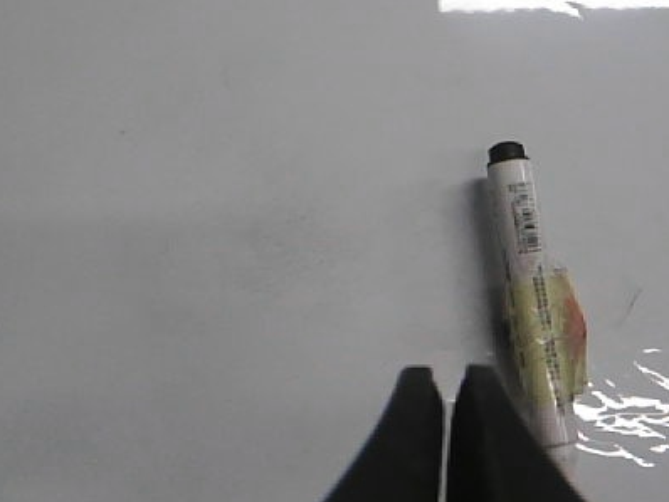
Operator: For the marker, what's the left/right correction for the gripper?
Robot: 3.6 cm right
Operator: please estimate depth for the marker
Robot: About 28.4 cm
